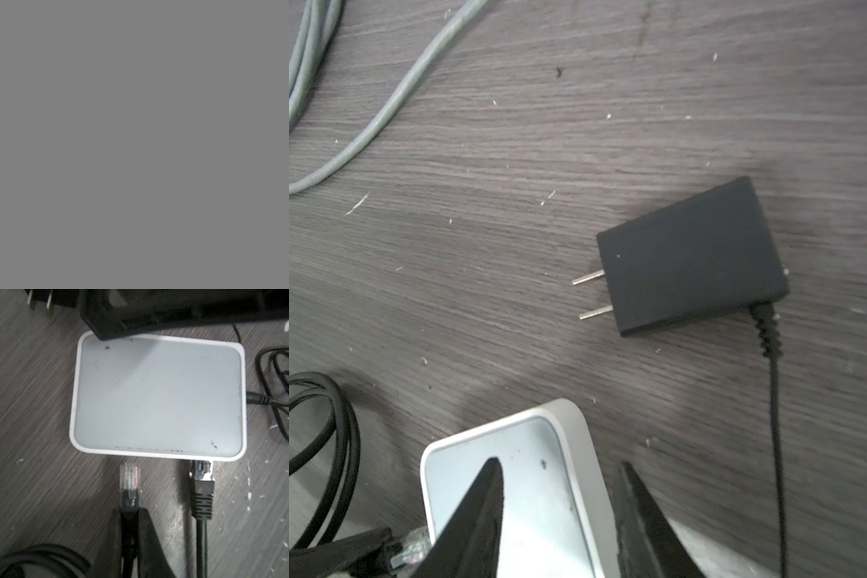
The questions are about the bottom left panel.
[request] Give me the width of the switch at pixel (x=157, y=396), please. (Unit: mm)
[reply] 70 millimeters
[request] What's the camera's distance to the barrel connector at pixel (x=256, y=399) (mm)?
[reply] 119 millimeters
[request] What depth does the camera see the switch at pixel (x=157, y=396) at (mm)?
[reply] 97 millimeters
